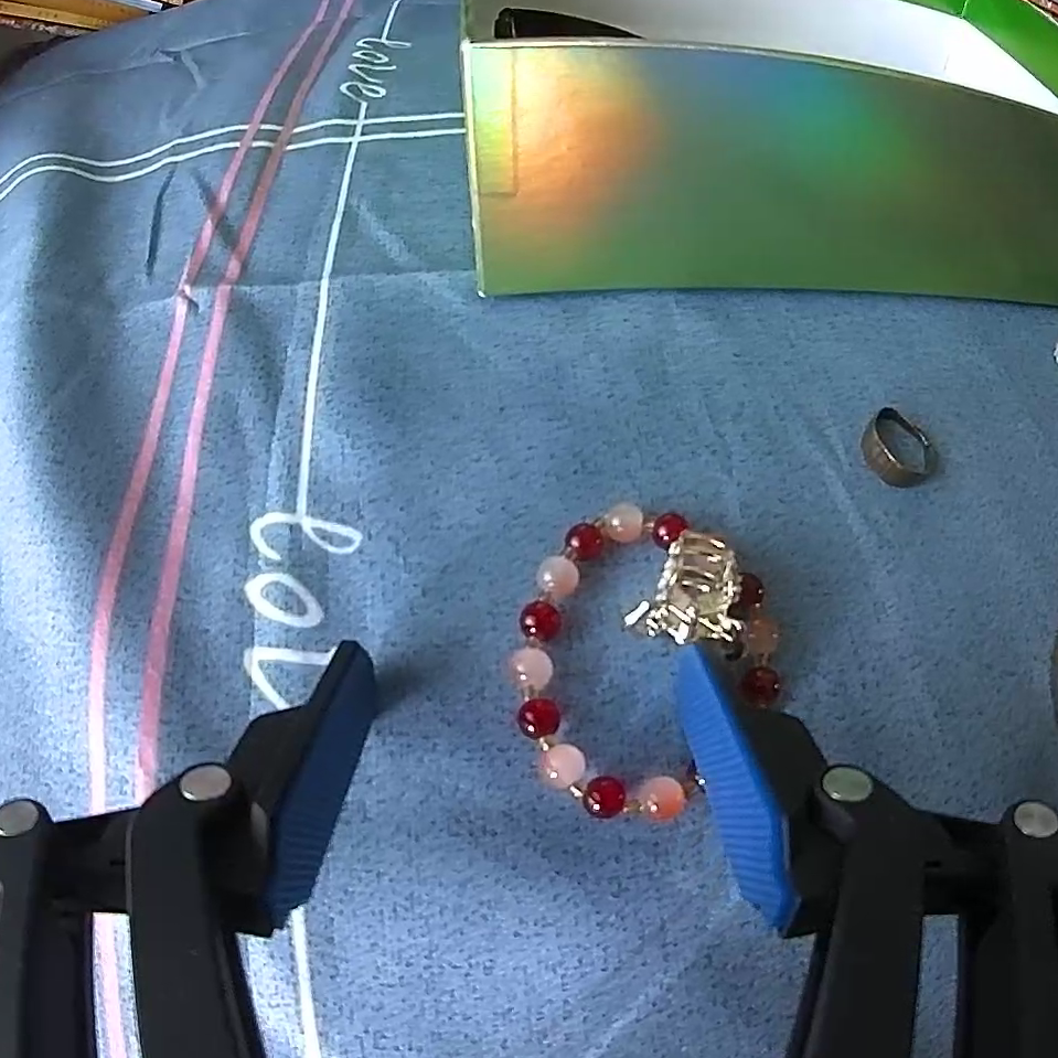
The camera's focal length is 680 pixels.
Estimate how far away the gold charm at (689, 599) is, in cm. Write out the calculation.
Physical size: about 2.3 cm
Opposite edges: (677, 643), (709, 534)
Size in pixels = sqrt((709 - 677)^2 + (643 - 534)^2) = 114 px
Depth = focal length * physical size / size in pixels = 680 * 2.3 / 114 = 13.7 cm
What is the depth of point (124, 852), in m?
0.06
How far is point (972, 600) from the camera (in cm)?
13.2
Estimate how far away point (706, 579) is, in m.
0.13
